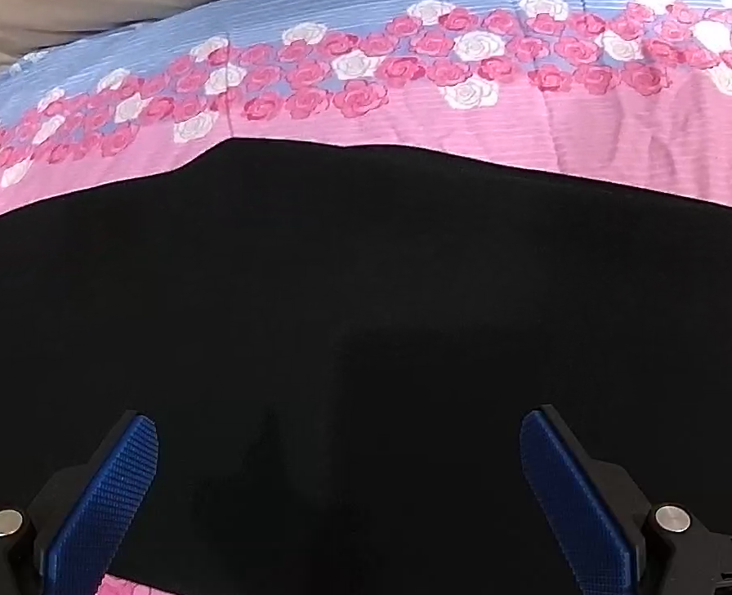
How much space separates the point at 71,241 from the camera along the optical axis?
0.267 meters

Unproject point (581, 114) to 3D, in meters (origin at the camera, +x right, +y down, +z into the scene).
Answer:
(0.129, -0.107, 0.268)

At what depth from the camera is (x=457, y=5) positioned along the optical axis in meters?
0.345

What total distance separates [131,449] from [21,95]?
21.66 inches

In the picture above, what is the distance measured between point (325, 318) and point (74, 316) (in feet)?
0.469

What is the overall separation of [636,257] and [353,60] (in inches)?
9.34

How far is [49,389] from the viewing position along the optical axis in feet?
0.739

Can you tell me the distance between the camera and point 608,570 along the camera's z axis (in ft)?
0.228

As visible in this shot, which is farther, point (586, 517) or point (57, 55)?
point (57, 55)

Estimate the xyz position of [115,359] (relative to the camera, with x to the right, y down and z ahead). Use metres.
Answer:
(-0.122, 0.031, 0.227)

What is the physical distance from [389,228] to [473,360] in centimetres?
7.3

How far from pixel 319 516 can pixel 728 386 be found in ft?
0.568

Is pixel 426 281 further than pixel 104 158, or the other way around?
pixel 104 158

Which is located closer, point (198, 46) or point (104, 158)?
point (104, 158)

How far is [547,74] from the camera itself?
290mm

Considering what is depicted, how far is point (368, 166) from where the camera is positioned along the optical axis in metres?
0.245

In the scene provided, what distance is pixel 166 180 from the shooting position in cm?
26.9

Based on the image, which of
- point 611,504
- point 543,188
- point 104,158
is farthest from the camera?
point 104,158

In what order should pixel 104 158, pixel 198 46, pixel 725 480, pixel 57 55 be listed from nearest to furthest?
pixel 725 480 → pixel 104 158 → pixel 198 46 → pixel 57 55

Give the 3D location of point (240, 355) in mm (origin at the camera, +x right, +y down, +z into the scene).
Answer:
(-54, 25, 216)

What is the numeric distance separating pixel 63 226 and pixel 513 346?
10.48 inches

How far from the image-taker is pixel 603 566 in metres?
0.072

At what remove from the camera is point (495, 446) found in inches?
7.10
